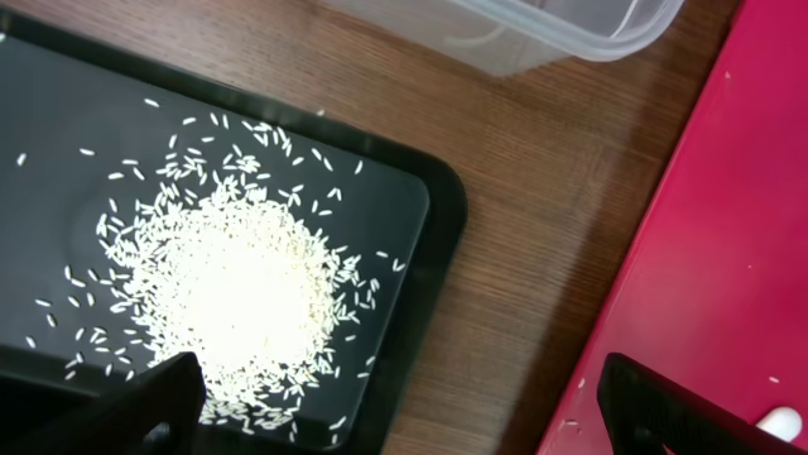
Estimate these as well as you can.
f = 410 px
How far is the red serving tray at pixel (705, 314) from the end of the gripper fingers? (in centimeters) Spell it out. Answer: Twenty-three centimetres.
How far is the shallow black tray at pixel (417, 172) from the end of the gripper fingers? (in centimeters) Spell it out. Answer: Thirteen centimetres.
